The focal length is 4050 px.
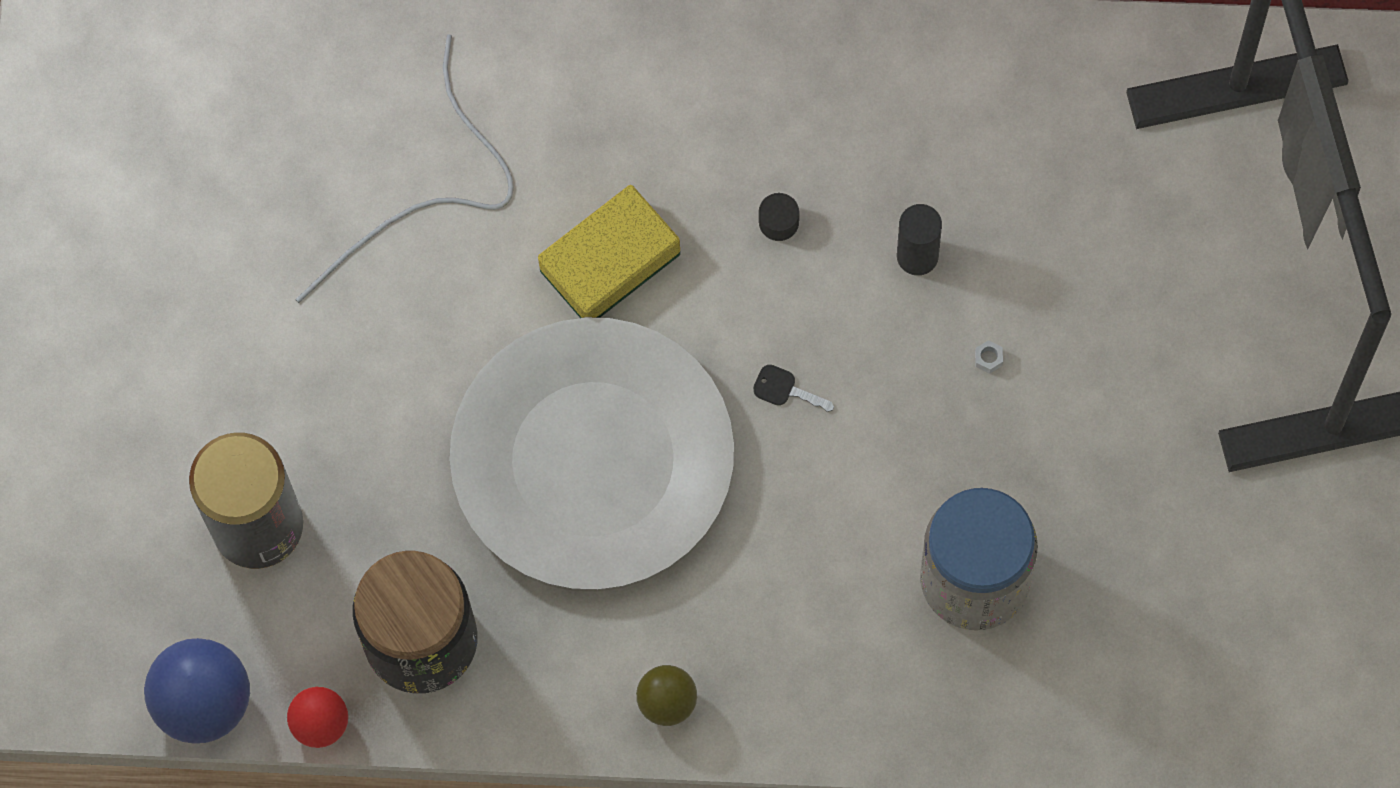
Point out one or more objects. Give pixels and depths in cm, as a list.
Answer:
- cylinder [919,239]: 288.3 cm
- jar [415,622]: 276.5 cm

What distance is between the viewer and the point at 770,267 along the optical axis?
2.949m

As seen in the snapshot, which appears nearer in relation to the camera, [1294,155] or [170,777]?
[1294,155]

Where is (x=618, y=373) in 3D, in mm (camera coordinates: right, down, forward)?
(-59, -15, 2919)

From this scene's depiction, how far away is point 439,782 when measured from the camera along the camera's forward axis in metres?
3.659

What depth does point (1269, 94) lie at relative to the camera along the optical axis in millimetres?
2971

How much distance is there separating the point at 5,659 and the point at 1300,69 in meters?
0.994

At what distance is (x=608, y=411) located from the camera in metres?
2.913

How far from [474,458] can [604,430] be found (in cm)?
9.6

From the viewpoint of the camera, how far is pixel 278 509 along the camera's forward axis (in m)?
2.792

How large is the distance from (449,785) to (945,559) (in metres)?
1.003

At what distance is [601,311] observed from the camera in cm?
292.9

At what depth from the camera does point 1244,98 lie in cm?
297.0

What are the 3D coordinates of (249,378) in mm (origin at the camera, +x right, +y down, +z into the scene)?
(-326, -11, 2931)

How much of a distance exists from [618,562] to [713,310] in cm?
20.5

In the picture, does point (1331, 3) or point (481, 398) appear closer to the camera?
point (481, 398)

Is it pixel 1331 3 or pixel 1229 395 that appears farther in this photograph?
pixel 1331 3

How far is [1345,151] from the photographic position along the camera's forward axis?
2.688 meters
